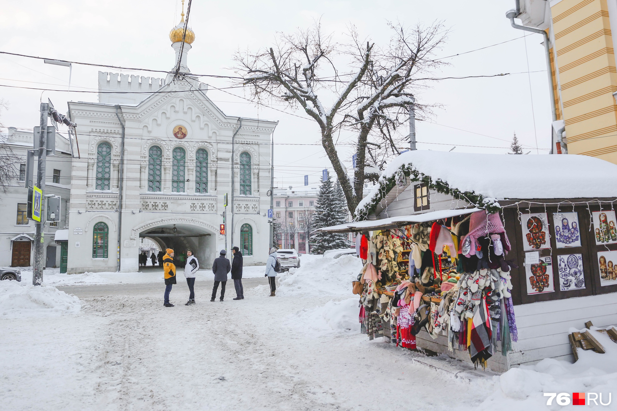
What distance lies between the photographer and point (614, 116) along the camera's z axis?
873cm

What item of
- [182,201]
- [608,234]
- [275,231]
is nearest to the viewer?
[608,234]

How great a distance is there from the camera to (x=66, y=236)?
1049 inches

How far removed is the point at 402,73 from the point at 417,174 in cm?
738

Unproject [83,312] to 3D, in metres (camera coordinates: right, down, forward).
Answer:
(-6.52, 3.10, 11.53)

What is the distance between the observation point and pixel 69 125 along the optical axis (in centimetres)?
2373

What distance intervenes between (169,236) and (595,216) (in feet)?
121

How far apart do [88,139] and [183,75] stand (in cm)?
1853

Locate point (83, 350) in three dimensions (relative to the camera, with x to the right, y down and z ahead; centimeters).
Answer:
(-405, 261, 719)

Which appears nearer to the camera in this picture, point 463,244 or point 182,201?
point 463,244

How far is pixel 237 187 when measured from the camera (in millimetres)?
29406

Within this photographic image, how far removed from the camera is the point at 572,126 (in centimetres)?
973

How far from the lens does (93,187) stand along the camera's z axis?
26375 millimetres

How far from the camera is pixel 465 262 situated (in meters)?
5.68

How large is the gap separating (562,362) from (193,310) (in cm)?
924

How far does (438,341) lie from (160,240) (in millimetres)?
41623

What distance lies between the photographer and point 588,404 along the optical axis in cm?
405

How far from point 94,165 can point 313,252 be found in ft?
72.1

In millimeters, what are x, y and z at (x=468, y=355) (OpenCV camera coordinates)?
(2340, 2190, 5832)

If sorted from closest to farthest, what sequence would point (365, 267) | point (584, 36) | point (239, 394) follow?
point (239, 394)
point (365, 267)
point (584, 36)

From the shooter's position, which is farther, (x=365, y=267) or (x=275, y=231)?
(x=275, y=231)

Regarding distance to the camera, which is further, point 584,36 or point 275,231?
point 275,231

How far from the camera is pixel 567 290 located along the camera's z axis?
5891 millimetres
